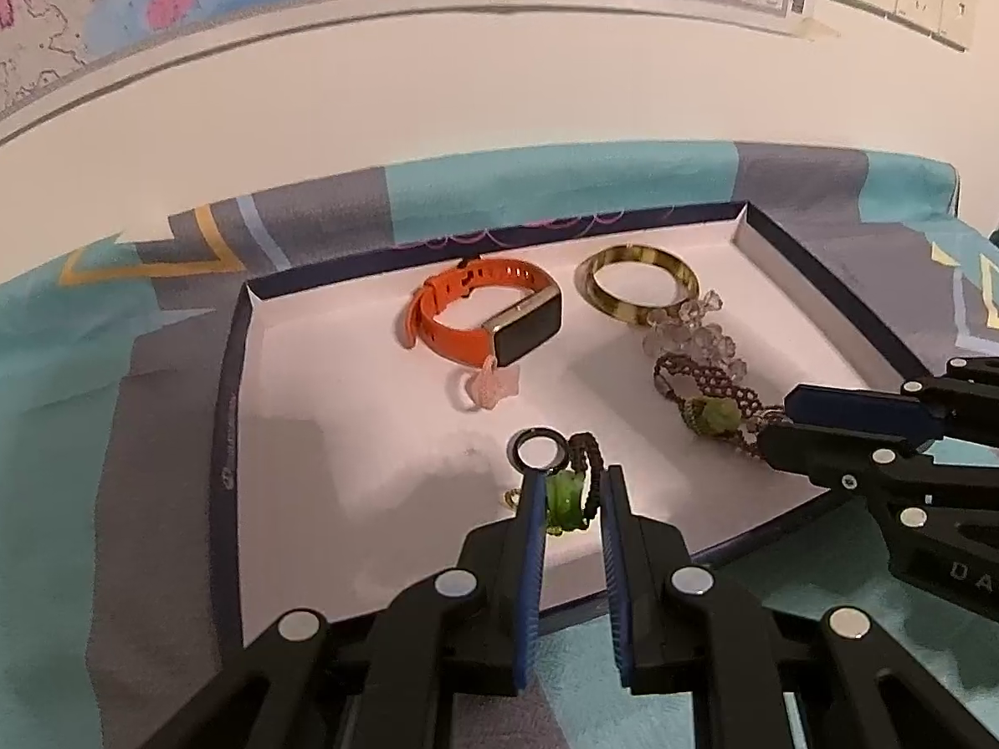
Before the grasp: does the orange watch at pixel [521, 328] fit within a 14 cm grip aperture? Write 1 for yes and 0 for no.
1
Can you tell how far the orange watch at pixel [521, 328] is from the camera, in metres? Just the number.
0.221
